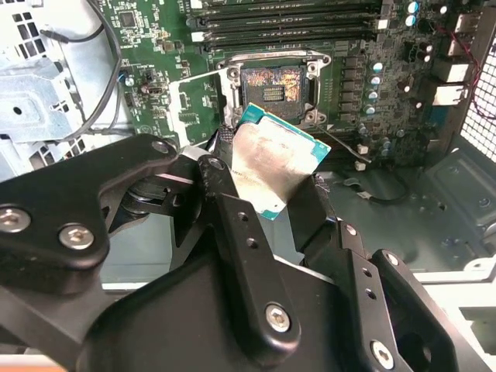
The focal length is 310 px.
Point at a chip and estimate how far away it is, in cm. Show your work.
Location: (271, 159)
Edge pixels: (231, 143), (298, 182)
Apparent size = sqrt((298 - 231)^2 + (182 - 143)^2) = 78 px
Actual size: about 3.7 cm
Depth = focal length * actual size / apparent size = 310 * 3.7 / 78 = 14.7 cm
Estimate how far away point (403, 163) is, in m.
0.33
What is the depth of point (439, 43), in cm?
25.7
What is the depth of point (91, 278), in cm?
6.1
